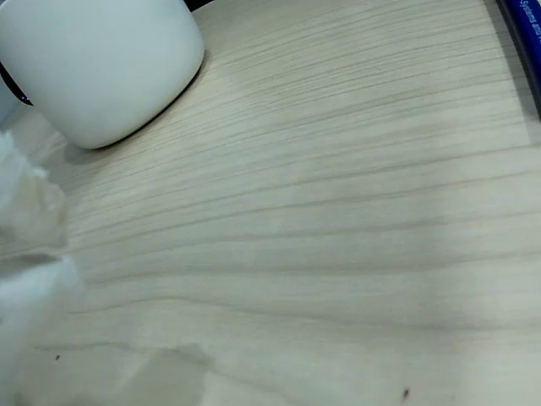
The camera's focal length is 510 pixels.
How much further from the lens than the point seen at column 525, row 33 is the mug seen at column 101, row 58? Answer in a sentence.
Compared with the point seen at column 525, row 33, the mug seen at column 101, row 58 is farther from the lens by 61 millimetres.
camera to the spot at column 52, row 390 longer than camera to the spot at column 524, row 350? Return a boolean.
True
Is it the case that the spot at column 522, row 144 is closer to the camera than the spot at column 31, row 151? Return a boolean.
True
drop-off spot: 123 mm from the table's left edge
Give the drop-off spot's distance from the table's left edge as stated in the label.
123 mm
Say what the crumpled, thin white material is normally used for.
Probably wiping or cleaning things up
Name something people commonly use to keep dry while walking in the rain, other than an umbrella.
A raincoat
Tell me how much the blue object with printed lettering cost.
I can't tell its price from the photo.
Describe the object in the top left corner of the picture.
A smooth, rounded white object, possibly a mug
